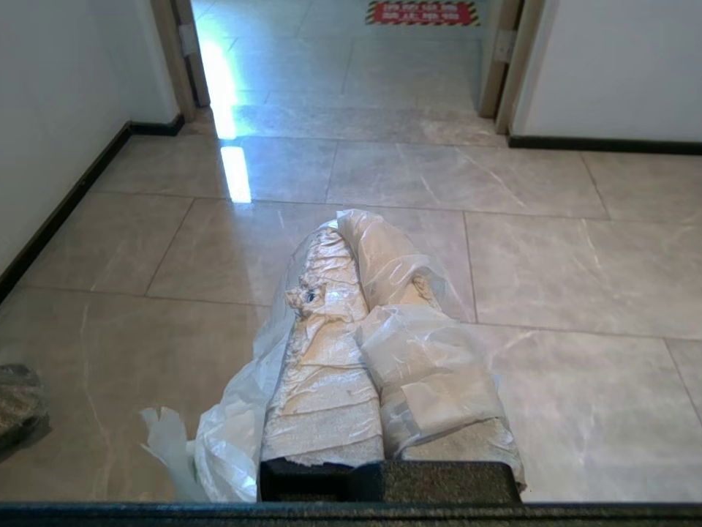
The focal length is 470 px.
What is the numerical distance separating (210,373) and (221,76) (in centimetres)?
155.5

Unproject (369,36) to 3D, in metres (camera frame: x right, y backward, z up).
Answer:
(0.089, -2.429, 1.156)

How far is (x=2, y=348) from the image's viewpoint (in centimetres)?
105.1

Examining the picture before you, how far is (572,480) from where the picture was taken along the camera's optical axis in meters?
0.873

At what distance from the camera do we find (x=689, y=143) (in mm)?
1612

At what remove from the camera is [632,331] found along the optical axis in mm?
1110

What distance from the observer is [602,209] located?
1426 mm

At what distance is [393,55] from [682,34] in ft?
3.890

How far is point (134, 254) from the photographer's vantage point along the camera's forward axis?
50.07 inches

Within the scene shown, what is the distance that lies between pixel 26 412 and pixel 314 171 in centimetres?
103.5

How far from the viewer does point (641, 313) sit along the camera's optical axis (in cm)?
115.0

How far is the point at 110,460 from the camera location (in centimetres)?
87.2

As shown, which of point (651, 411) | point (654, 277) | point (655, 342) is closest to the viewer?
point (651, 411)

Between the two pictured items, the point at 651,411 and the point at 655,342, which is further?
the point at 655,342

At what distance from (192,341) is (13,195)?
0.637 metres

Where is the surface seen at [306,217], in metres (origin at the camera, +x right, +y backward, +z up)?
(-0.134, -1.390, 0.136)

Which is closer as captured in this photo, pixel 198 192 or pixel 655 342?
pixel 655 342
